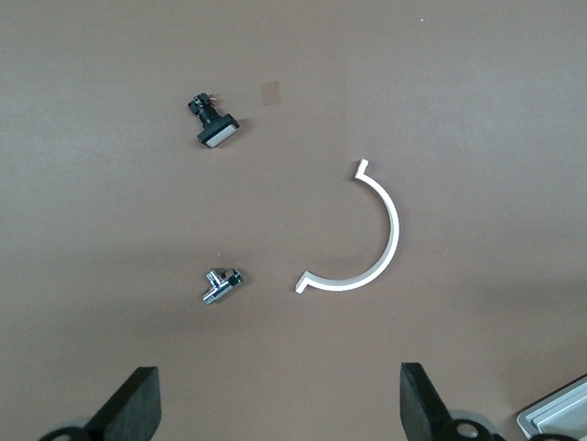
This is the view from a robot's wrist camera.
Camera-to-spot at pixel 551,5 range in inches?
20.0
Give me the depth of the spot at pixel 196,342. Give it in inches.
22.6
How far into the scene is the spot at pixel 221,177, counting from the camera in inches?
21.6
